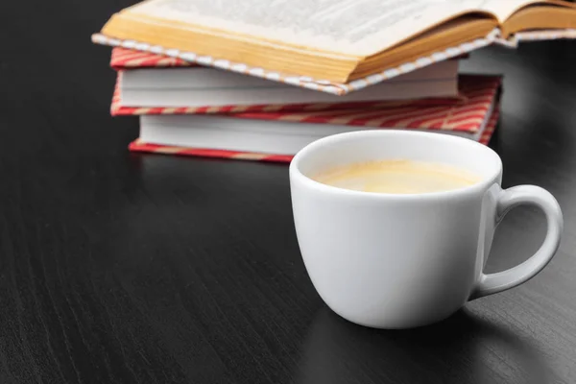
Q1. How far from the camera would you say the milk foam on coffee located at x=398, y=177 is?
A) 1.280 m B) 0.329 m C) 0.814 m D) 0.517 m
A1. D

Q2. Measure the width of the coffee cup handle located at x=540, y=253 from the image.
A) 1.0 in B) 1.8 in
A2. A

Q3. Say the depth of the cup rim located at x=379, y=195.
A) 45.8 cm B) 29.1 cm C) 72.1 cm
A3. A

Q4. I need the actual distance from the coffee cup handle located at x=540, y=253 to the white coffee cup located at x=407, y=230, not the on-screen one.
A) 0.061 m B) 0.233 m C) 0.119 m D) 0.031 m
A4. A

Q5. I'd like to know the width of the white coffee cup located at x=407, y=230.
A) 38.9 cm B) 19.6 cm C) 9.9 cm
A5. C

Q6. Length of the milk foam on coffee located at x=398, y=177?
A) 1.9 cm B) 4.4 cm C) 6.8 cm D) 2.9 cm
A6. C

